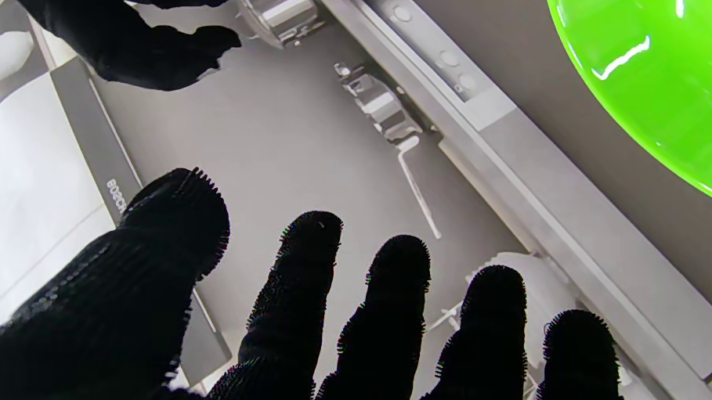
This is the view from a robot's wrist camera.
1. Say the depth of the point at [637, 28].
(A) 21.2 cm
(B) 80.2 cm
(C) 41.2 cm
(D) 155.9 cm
(A) 21.2 cm
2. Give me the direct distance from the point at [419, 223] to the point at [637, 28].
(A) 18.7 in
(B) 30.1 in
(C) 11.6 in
(C) 11.6 in
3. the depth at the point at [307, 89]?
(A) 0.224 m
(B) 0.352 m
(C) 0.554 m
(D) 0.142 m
(C) 0.554 m
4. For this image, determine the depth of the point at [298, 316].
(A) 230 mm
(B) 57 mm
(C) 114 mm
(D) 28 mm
(C) 114 mm
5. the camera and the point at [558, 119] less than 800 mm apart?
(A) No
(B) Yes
(B) Yes
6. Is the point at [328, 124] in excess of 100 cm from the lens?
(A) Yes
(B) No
(B) No
